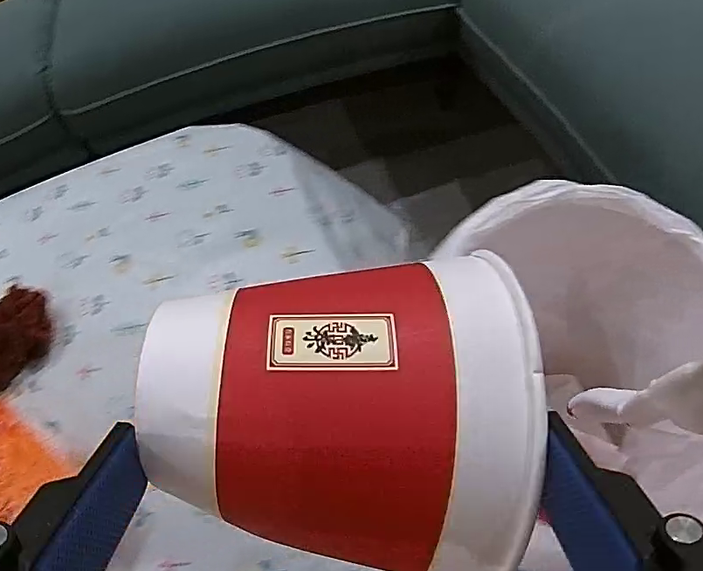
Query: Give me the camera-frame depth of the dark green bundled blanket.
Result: There isn't a dark green bundled blanket in this view.
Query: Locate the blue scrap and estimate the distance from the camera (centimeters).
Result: I can't tell, because I don't see any blue scrap.
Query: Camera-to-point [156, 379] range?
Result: 10.7 cm
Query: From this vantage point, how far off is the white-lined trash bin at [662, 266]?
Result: 35.3 cm
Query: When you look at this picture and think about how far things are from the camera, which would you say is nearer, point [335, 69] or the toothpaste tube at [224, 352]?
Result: I don't see a toothpaste tube.
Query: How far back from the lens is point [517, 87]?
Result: 73.1 cm
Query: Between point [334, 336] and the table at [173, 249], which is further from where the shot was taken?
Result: the table at [173, 249]
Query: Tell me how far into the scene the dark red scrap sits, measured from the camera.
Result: 30.7 cm
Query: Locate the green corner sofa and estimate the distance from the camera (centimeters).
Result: [243, 39], 73.7 cm
